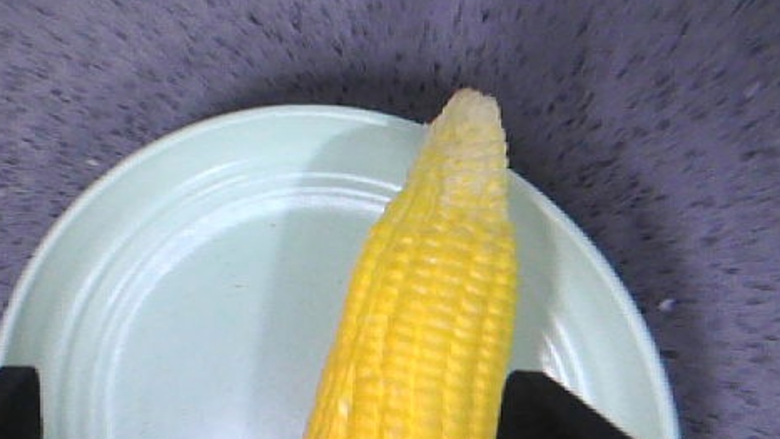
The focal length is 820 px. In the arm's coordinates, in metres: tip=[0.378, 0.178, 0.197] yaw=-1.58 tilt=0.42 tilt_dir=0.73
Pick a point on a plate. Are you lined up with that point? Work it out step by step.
Plate: pixel (177, 302)
Spot straight below the gripper: (357, 336)
Offset right in the picture ≈ -0.065 m
Offset up in the picture ≈ -0.005 m, ignoring height (the point only appears above the landing spot because of the viewpoint)
Picture right, in the arm's axes = (cos(yaw), sin(yaw)) = (cos(-1.58), sin(-1.58)) = (-0.009, -1.000)
Picture up, in the arm's axes = (-sin(yaw), cos(yaw)) = (1.000, -0.009)
Move = offset right × picture right + offset up × picture up = -0.065 × (-0.009, -1.000) + (-0.005) × (1.000, -0.009) = (-0.004, 0.065) m
Goal = tip + move = (0.378, 0.178) + (-0.004, 0.065) = (0.374, 0.243) m
Length of the move = √((-0.004)² + 0.065²) = 0.065 m
Lined up (within 0.02 m)? 0.065 ≥ 0.02, so no
